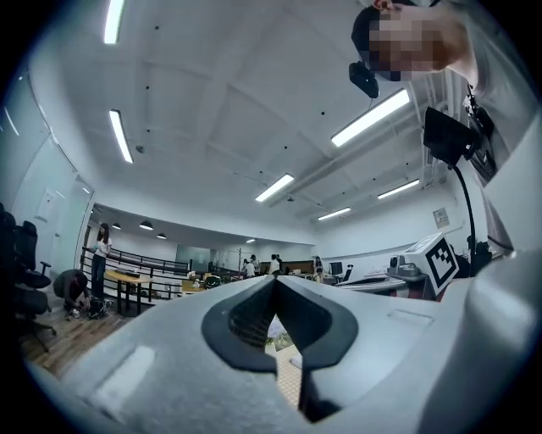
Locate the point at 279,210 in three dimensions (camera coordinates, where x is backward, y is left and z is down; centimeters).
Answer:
(-518.5, -24.6, -15.9)

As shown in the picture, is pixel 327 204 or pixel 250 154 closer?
pixel 250 154

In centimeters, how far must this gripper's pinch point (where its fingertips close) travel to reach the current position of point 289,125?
279.4

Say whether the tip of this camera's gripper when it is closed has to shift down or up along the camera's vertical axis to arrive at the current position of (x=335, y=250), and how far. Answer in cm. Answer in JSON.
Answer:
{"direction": "down", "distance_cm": 154.7}

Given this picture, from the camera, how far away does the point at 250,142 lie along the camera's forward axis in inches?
102.99

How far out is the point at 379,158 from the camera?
99.32 inches

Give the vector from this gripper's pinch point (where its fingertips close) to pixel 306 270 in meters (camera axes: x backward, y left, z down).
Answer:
(-5.985, -1.724, 2.824)

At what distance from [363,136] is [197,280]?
4.601 meters

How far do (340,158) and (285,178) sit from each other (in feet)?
5.044

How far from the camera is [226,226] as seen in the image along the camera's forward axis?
3724 millimetres

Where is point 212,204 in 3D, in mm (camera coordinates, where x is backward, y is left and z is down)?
(-3660, 1820, -298)

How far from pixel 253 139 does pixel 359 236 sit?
5.057 m

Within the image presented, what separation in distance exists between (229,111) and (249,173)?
1.739m

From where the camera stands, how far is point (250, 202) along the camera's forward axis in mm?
4486

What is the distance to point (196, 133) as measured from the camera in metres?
2.277

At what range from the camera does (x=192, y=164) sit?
308.5 cm

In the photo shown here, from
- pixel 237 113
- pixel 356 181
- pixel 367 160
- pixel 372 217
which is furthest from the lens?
pixel 372 217

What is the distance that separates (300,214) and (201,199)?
154.82 inches

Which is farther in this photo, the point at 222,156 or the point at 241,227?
the point at 241,227

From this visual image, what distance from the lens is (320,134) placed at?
7.568 ft

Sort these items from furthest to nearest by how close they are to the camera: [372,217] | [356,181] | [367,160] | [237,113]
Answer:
1. [372,217]
2. [356,181]
3. [367,160]
4. [237,113]

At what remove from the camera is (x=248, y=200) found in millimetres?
4464

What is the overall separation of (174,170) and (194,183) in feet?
2.401

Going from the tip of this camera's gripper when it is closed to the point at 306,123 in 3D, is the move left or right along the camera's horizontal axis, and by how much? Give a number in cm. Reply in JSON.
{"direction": "right", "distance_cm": 64.8}

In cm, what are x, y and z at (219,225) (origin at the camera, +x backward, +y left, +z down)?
(-360.5, 157.4, 33.7)

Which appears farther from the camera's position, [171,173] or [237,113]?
[171,173]

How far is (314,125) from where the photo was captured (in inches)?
84.23
